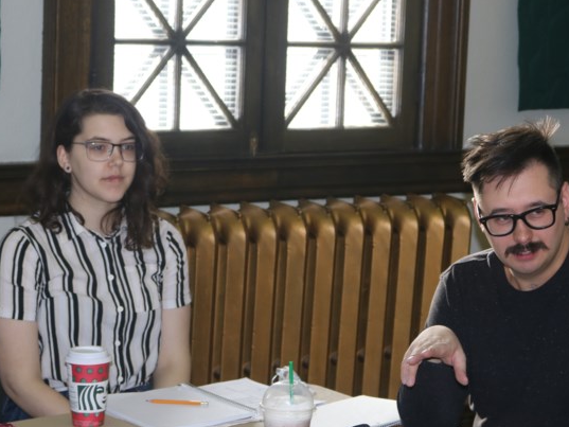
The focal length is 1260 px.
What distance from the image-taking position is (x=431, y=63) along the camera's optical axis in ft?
13.9

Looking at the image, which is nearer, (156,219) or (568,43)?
(156,219)

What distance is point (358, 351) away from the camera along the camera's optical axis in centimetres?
408

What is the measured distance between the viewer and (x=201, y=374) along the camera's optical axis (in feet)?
12.4

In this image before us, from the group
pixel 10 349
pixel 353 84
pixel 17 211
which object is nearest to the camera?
pixel 10 349

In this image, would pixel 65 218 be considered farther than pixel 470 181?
Yes

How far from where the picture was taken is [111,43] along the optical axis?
12.1 ft

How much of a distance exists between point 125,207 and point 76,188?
0.13m

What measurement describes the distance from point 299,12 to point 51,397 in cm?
171

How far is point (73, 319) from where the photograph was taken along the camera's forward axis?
9.80 ft

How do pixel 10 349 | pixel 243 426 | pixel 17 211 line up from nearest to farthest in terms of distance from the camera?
pixel 243 426 < pixel 10 349 < pixel 17 211

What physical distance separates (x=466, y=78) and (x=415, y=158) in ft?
1.19

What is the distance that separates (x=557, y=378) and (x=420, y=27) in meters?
2.00

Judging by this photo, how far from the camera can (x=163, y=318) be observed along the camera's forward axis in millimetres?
3093

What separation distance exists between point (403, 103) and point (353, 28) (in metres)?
0.33

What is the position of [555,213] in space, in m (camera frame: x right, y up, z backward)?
(0.54, 0.00, -2.50)

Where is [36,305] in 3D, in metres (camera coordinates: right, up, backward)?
(-0.57, -0.21, -2.94)

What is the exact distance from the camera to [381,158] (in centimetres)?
414

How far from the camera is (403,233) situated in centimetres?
403

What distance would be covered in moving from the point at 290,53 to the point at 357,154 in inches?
15.5

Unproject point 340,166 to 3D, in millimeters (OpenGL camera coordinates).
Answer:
(182, 151, -4074)

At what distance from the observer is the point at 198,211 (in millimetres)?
3792

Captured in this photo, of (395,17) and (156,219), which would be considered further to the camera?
(395,17)
